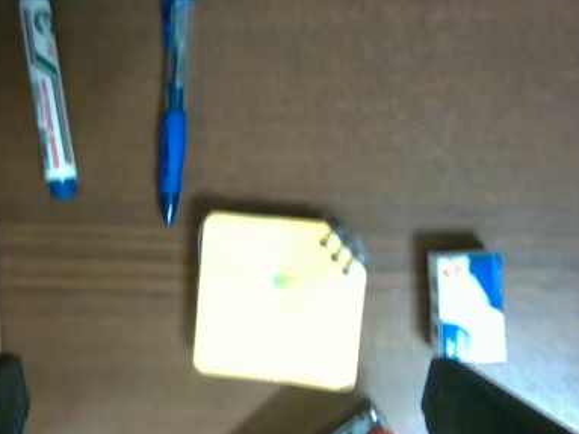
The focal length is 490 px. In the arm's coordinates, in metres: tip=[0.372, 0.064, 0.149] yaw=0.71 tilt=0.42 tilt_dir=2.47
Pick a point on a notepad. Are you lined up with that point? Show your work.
Notepad: at (283, 271)
Going straight down, the gripper lands at: (252, 262)
Gap right in the picture ≈ 0.015 m
Gap up in the picture ≈ -0.004 m
Picture right, in the arm's axes = (cos(yaw), sin(yaw)) = (cos(0.71), sin(0.71)) = (0.758, 0.652)
Picture up, in the arm's axes = (-sin(yaw), cos(yaw)) = (-0.652, 0.758)
Move = gap right × picture right + gap up × picture up = 0.015 × (0.758, 0.652) + (-0.004) × (-0.652, 0.758) = (0.014, 0.007) m
Target = tip + move = (0.372, 0.064) + (0.014, 0.007) = (0.386, 0.071) m
Distance to move = √(0.014² + 0.007²) = 0.016 m
Lined up (within 0.02 m)? 0.016 < 0.02, so yes
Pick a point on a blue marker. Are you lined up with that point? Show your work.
Blue marker: at (38, 55)
Going straight down, the gripper lands at: (252, 262)
Gap right in the picture ≈ -0.108 m
Gap up in the picture ≈ 0.102 m
Picture right, in the arm's axes = (cos(yaw), sin(yaw)) = (cos(0.71), sin(0.71)) = (0.758, 0.652)
Picture up, in the arm's axes = (-sin(yaw), cos(yaw)) = (-0.652, 0.758)
Move = gap right × picture right + gap up × picture up = -0.108 × (0.758, 0.652) + 0.102 × (-0.652, 0.758) = (-0.148, 0.007) m
Target = tip + move = (0.372, 0.064) + (-0.148, 0.007) = (0.224, 0.071) m
Distance to move = √((-0.148)² + 0.007²) = 0.148 m
Lined up (within 0.02 m)? 0.148 ≥ 0.02, so no
